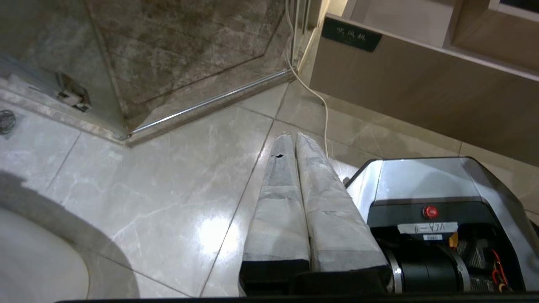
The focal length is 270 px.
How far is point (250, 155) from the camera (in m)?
0.833
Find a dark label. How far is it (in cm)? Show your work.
Location: (339, 32)
Opposite edges: (323, 26), (377, 43)
Apparent size = sqrt((377 - 323)^2 + (43 - 26)^2) = 57 px
Actual size ≈ 9.8 cm
Depth = focal length * actual size / apparent size = 270 * 9.8 / 57 = 46.4 cm
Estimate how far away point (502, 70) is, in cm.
41.9
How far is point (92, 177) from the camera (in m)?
0.807
